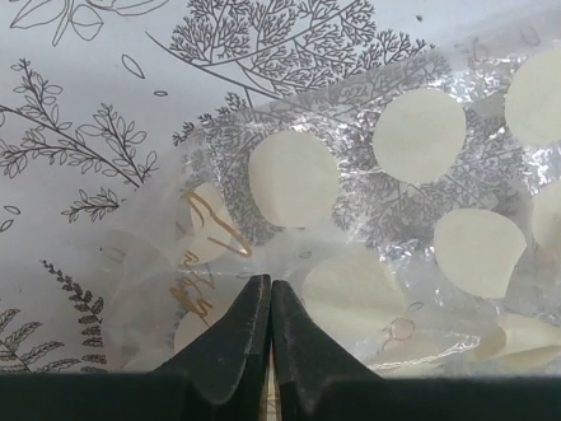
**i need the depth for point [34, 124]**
6.0 inches

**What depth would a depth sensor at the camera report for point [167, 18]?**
6.0 inches

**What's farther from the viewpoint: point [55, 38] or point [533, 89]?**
point [533, 89]

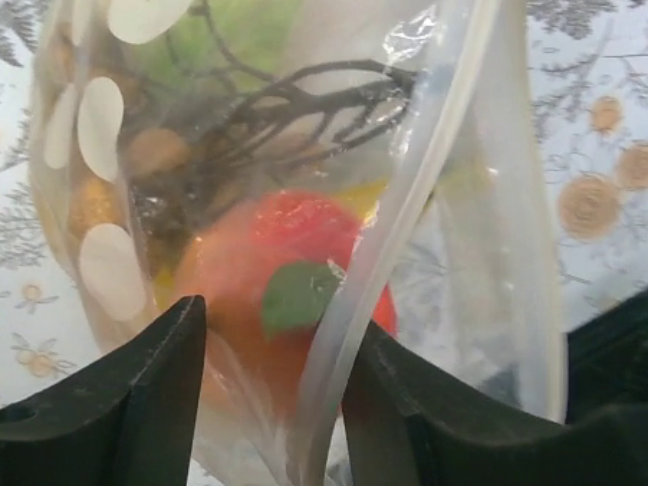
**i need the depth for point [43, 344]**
12.0 inches

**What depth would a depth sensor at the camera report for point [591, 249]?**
14.2 inches

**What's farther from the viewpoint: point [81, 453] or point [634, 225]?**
point [634, 225]

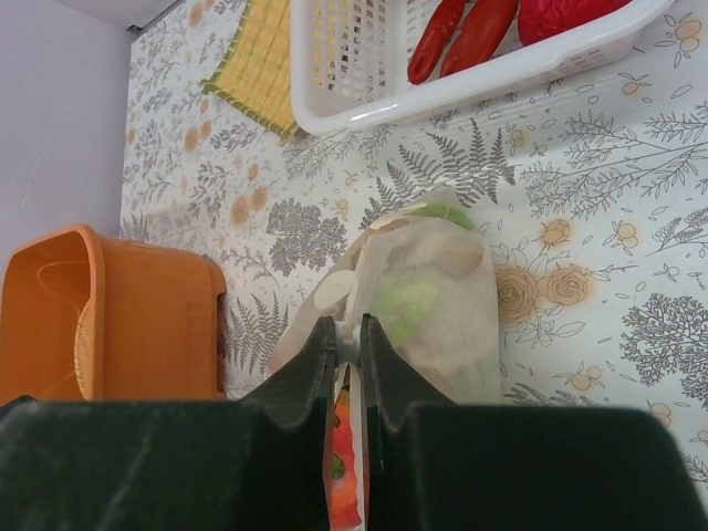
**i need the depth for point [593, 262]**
11.8 inches

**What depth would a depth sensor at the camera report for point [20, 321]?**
26.5 inches

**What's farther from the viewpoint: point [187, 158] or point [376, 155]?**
point [187, 158]

